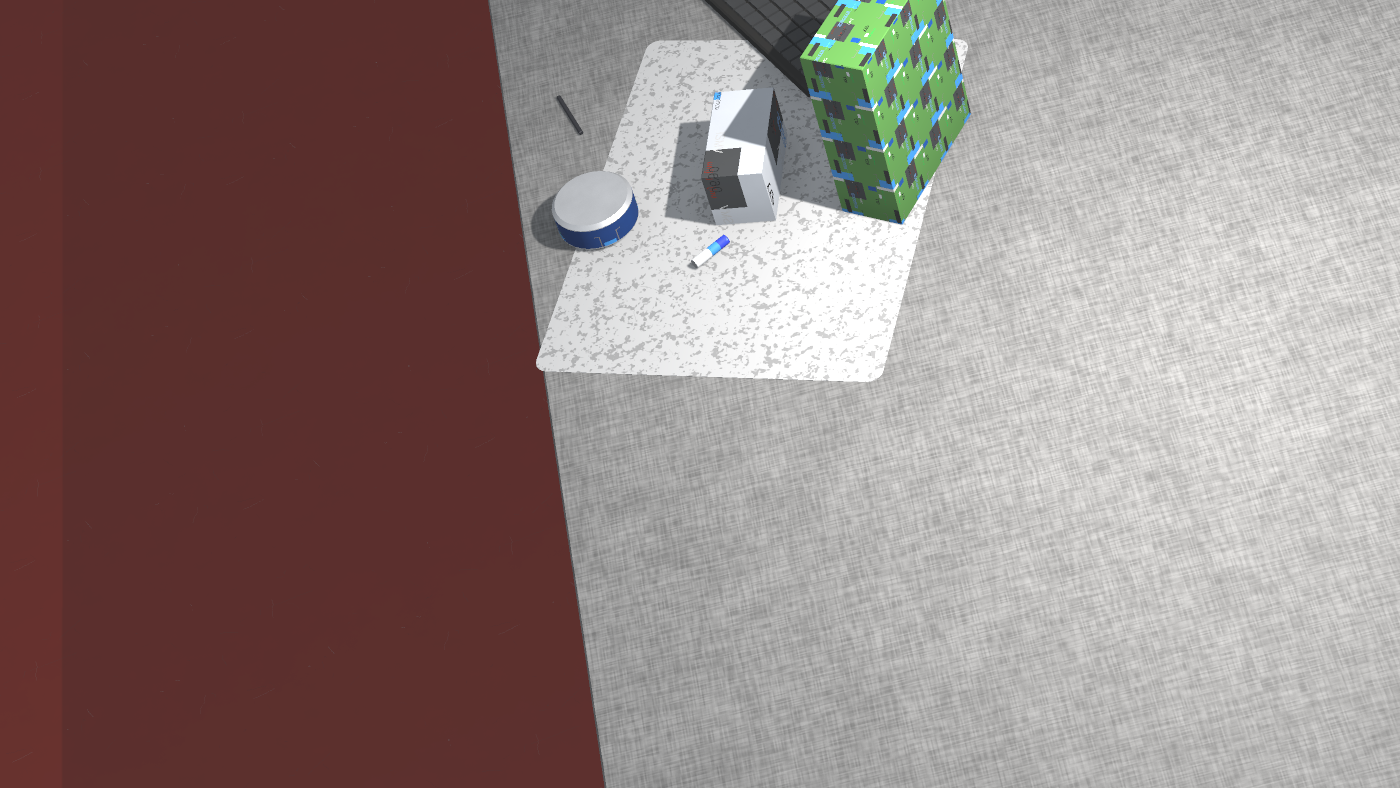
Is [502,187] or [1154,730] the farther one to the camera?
[502,187]

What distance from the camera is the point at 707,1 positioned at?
3350mm

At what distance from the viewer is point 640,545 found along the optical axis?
113.11 inches

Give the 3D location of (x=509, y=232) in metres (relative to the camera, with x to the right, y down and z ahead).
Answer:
(-0.281, -0.238, 4.547)

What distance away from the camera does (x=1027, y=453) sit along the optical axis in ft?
9.313

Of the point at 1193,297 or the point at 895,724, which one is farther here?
the point at 1193,297

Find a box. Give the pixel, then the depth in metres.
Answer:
(885, 100), 2.970 metres

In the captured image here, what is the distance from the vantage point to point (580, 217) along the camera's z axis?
3.130 m

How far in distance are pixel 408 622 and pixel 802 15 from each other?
1188 mm

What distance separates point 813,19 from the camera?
3.273 meters

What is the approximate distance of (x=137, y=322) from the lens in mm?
4604

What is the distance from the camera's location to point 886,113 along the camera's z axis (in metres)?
2.978

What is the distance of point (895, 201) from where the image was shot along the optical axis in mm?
3043

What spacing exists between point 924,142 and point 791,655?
23.45 inches

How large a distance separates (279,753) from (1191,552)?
1.645 meters

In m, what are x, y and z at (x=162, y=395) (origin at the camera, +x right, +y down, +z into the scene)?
(-0.782, 0.002, 4.490)

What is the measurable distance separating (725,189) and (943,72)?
246 mm

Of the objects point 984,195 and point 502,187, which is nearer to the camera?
point 984,195
